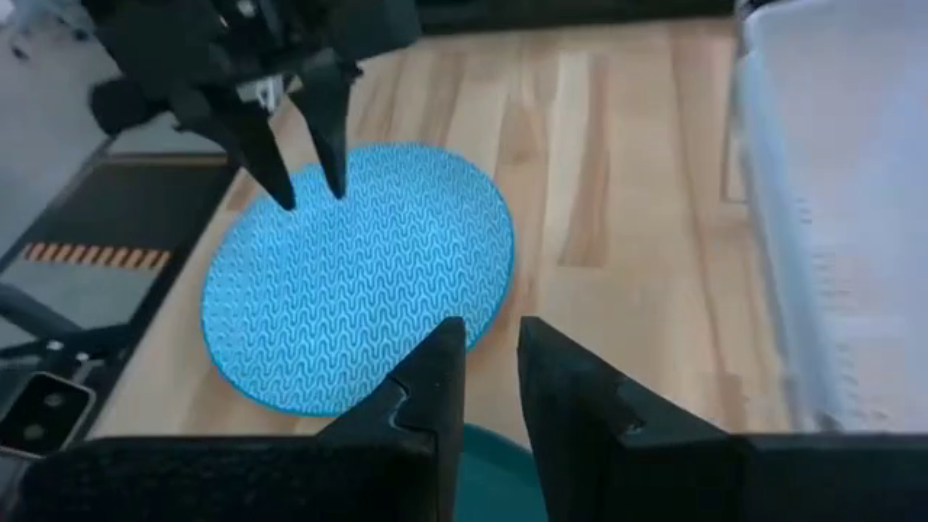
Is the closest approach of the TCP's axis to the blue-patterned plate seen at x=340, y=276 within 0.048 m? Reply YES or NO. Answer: NO
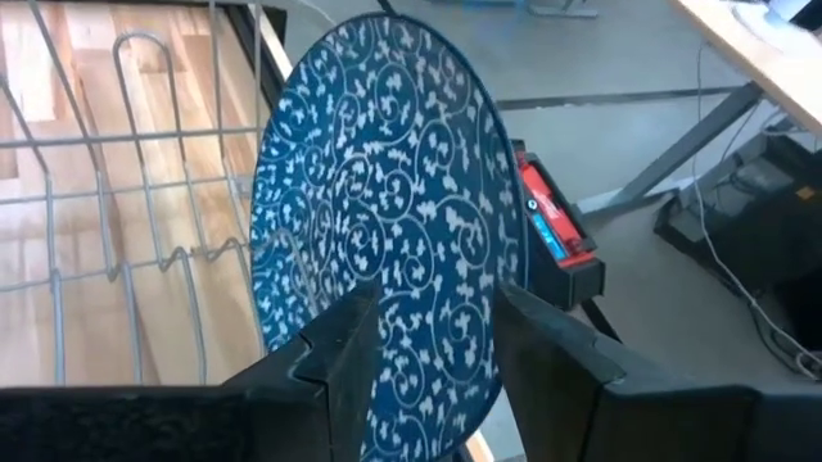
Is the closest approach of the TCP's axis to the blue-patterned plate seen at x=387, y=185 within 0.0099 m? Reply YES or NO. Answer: NO
